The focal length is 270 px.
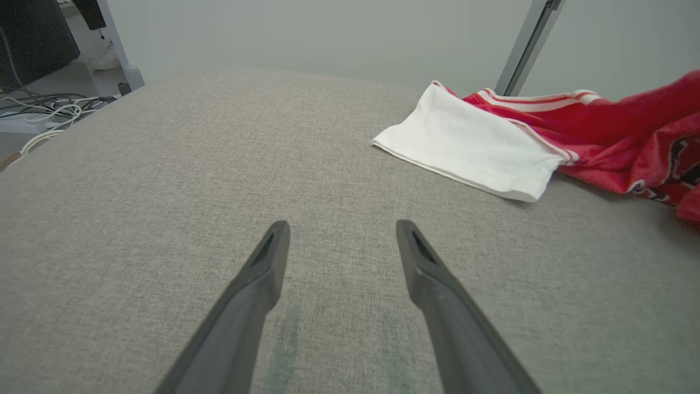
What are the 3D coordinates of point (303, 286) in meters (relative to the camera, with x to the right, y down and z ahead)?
(-0.025, 0.042, 0.145)

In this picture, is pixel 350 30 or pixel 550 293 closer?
pixel 550 293

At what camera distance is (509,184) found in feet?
0.646

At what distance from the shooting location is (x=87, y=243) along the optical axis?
153mm

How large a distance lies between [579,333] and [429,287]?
0.129 metres

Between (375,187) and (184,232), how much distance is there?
130mm

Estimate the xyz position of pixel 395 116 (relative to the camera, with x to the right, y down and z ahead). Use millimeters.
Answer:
(50, -99, 286)

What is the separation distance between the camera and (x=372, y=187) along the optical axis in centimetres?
19.8

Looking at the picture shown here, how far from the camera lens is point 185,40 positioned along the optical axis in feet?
2.110

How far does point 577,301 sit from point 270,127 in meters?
0.263

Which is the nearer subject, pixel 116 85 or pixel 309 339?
pixel 309 339

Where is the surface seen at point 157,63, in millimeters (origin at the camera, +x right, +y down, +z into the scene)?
(-501, -380, 676)

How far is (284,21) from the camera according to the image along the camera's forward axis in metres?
0.599

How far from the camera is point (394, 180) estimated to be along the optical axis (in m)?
0.205

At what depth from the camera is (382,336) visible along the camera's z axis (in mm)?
132

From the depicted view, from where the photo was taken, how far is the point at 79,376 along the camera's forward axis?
11.2 centimetres

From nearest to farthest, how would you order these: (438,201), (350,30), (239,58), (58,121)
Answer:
(438,201), (350,30), (239,58), (58,121)

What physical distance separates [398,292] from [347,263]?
0.107ft

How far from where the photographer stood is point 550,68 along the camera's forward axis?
61.3 cm

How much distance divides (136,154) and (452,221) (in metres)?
0.251

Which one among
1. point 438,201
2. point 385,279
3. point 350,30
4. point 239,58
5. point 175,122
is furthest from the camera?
point 239,58

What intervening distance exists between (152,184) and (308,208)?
0.115 meters

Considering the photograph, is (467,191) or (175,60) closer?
(467,191)
